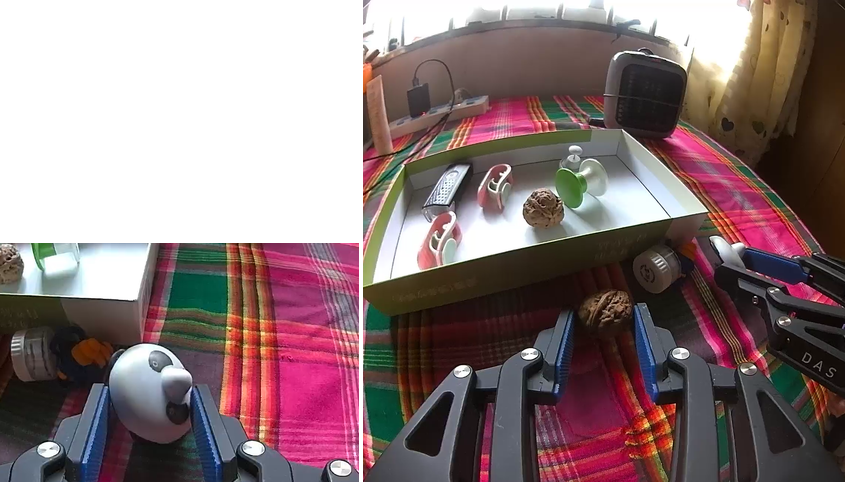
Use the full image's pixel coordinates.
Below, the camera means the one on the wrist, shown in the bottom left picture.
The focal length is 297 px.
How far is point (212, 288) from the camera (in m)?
0.188
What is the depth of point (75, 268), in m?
0.207
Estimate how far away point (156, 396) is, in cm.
11.1
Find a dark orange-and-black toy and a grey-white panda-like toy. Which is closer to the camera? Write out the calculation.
Dark orange-and-black toy: at (82, 354), depth ≈ 13.7 cm
Grey-white panda-like toy: at (150, 400), depth ≈ 11.1 cm
Comparison: 11.1 < 13.7
Closer: grey-white panda-like toy
